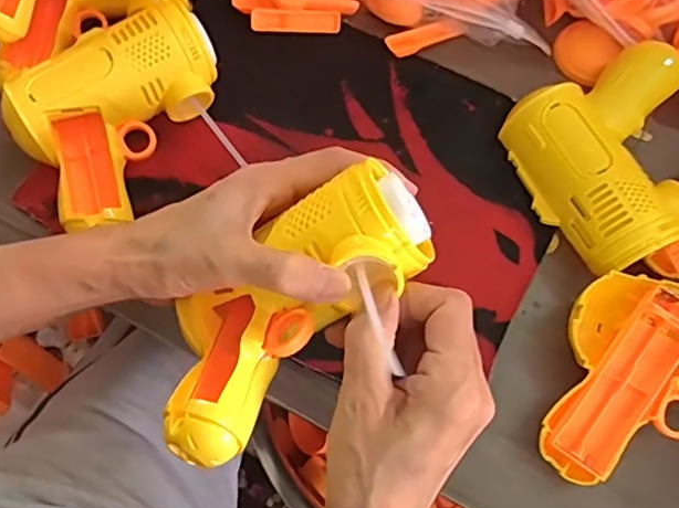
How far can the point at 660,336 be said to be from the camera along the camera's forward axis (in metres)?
0.38

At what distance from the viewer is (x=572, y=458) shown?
35.0 centimetres

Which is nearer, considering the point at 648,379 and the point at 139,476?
the point at 648,379

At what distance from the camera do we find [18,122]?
1.197 ft

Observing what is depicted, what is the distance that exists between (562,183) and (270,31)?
224 mm

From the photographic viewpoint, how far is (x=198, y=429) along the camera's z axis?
0.828ft

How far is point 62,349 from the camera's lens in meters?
0.61

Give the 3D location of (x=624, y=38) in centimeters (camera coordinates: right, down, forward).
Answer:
(18.7, -14.2, 44.3)

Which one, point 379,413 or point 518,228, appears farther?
point 518,228

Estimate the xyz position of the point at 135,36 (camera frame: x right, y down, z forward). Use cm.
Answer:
(-12.4, -13.0, 37.4)

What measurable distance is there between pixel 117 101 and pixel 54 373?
35.3 centimetres

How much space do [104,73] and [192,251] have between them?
16.2 cm

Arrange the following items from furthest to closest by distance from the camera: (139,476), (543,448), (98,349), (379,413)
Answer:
(98,349) → (139,476) → (543,448) → (379,413)

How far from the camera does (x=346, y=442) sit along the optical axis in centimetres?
25.8

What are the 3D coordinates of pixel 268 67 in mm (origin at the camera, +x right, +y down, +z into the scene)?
(-51, -129, 440)

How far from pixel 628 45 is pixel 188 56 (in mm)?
289

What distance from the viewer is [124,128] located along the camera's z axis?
1.269 ft

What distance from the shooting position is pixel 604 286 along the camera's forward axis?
0.37 m

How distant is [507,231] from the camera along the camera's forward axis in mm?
411

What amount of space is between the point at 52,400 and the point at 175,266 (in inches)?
12.67

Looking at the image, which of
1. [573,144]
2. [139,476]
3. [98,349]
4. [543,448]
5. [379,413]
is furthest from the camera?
[98,349]

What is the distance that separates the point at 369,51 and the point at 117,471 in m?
0.35

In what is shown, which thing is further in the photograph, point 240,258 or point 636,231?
point 636,231
